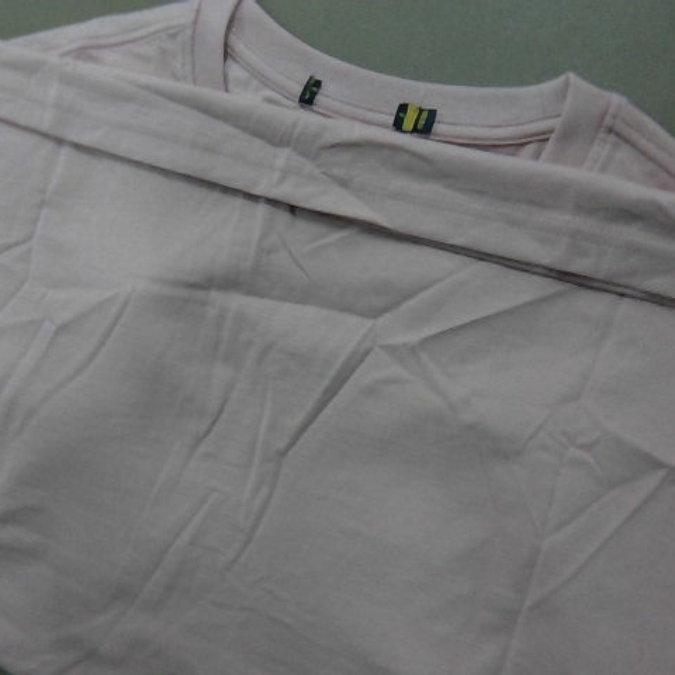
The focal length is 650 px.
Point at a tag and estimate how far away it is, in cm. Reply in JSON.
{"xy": [412, 118], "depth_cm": 28.6}
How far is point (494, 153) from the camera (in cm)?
27.6
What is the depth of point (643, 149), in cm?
25.9
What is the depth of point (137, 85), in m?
0.318
